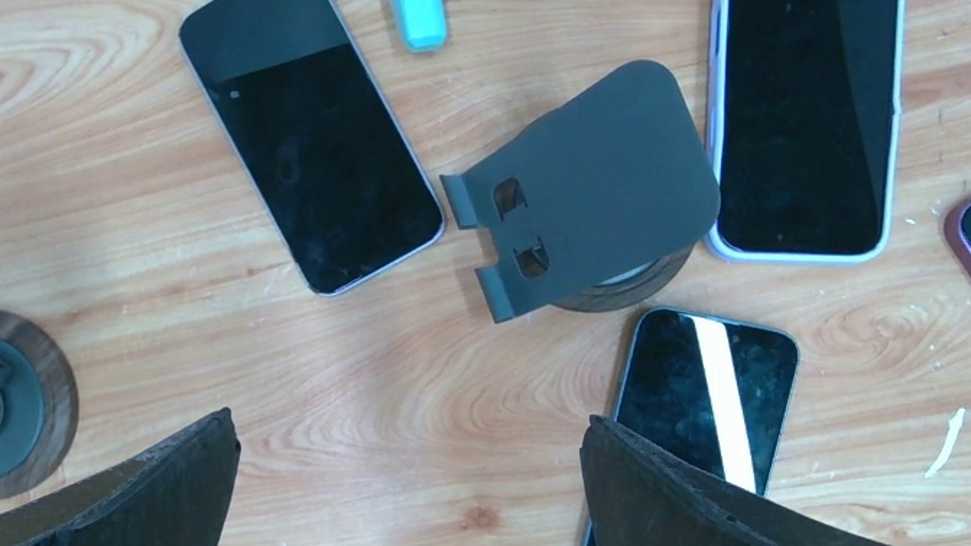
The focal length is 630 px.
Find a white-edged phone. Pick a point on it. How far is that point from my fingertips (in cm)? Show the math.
Where the fingertips would meet: at (408, 426), depth: about 14.9 cm
White-edged phone: at (805, 54), depth: about 26.3 cm
Forward = object depth - fingertip depth = 26.3 - 14.9 = 11.4 cm
Right of the fingertips: about 16.8 cm
Down from the fingertips: about -14.5 cm
Distance = sqrt(forward^2 + right^2 + down^2) = sqrt(11.4^2 + 16.8^2 + (-14.5)^2) = 24.9 cm
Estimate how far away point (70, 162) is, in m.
0.30
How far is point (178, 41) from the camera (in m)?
0.30
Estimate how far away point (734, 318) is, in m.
0.28
